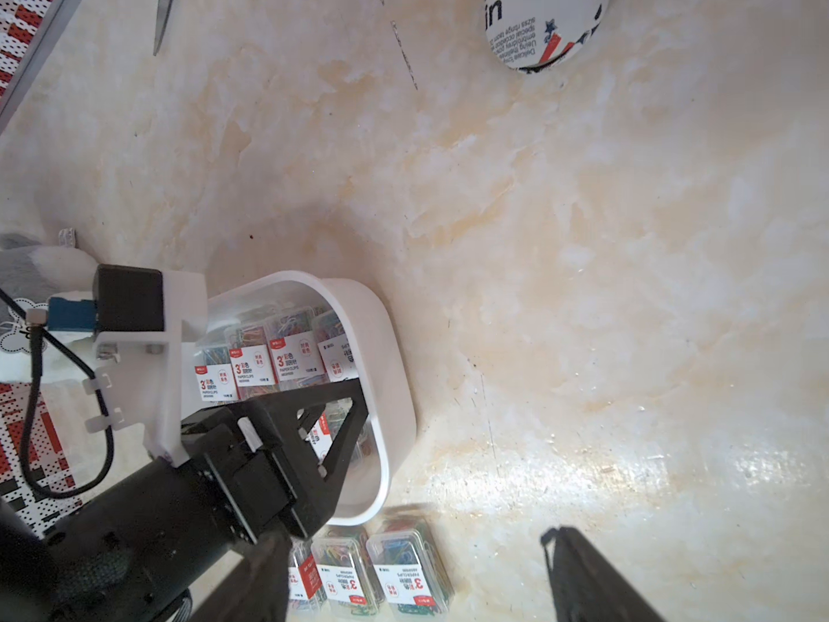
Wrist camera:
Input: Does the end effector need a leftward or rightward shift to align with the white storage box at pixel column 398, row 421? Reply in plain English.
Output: Left.
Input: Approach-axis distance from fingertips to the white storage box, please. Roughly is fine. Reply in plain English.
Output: Around 15 cm to go.
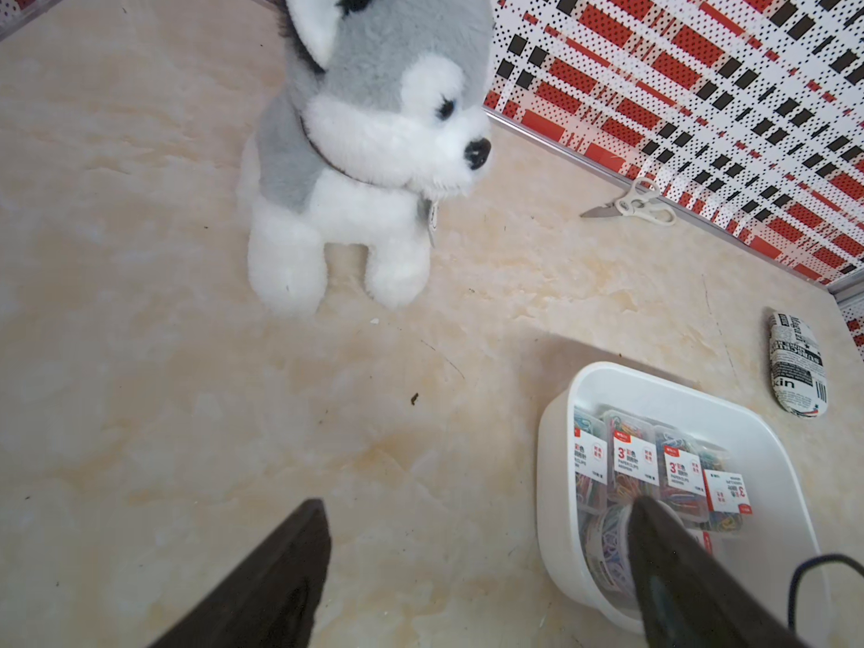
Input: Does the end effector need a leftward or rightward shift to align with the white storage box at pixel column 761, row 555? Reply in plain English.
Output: Right.
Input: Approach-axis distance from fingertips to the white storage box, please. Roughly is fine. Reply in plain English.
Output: Around 15 cm to go.
